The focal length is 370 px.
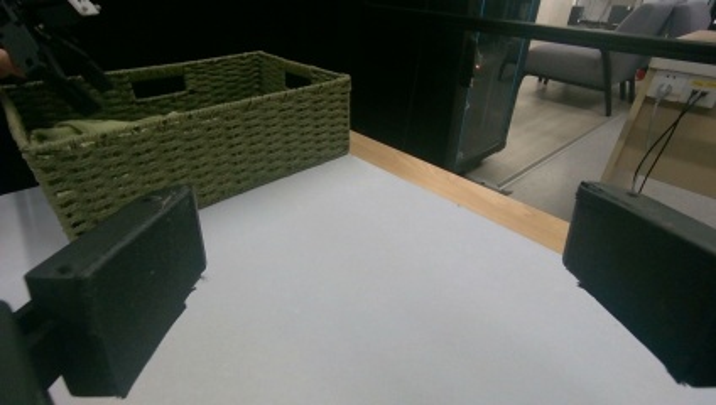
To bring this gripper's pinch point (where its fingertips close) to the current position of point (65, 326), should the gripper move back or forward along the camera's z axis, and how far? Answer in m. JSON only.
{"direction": "back", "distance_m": 0.053}

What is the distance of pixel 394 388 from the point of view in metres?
0.26

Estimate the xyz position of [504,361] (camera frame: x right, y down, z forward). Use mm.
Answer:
(112, 122, 279)

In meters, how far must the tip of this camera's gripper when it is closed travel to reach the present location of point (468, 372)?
0.21

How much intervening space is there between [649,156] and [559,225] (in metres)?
1.05

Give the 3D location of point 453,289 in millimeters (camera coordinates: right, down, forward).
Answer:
(90, 82, 343)

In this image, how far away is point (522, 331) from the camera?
11.94 inches

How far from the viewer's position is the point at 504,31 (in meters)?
1.02

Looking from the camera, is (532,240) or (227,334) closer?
(227,334)

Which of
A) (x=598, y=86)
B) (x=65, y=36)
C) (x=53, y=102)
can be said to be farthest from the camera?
(x=598, y=86)

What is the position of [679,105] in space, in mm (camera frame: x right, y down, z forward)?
(993, -298, 1123)

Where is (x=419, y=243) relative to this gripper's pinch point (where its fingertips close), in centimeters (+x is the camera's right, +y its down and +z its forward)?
(5.9, 3.9, 28.9)

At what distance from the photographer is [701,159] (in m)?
1.12

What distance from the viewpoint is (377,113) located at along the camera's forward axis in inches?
58.23

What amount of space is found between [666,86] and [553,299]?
1.21 metres

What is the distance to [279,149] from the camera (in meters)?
0.49

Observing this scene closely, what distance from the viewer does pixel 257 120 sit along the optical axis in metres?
0.45

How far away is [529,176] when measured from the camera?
1932mm

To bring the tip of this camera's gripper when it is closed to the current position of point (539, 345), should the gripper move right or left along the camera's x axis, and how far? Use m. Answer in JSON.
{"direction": "right", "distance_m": 0.137}

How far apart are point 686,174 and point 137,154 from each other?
1.49 meters

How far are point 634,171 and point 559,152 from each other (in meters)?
0.98

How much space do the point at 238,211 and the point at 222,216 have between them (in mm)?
21

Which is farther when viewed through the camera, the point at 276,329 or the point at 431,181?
the point at 431,181

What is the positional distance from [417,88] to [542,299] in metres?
1.24

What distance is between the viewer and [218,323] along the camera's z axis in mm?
309

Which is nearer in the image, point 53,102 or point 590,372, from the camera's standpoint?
point 590,372

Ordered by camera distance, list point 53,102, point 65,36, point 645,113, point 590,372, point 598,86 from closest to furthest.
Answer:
point 590,372 < point 65,36 < point 53,102 < point 645,113 < point 598,86
